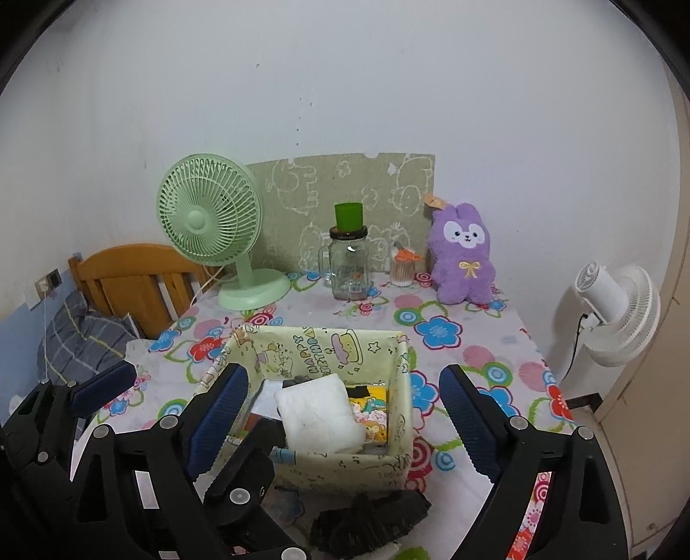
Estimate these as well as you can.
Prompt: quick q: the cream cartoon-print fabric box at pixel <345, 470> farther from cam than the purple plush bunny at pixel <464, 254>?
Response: No.

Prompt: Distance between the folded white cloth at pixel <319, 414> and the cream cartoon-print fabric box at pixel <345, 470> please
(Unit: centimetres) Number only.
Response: 7.5

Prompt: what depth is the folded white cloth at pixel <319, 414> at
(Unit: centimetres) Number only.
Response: 22.9

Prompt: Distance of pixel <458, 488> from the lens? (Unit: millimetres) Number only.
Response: 196

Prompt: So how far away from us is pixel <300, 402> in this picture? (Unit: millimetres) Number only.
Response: 244

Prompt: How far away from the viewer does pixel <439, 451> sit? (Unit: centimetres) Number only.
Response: 23.8

